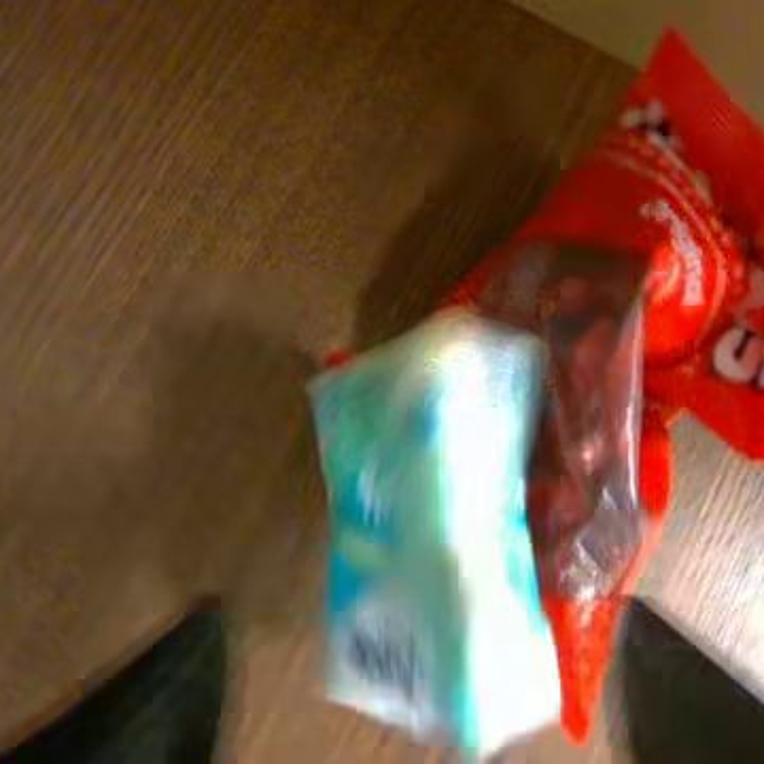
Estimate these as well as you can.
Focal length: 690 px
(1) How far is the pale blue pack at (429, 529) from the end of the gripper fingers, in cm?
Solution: 4.1
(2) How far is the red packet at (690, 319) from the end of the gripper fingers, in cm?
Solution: 10.9
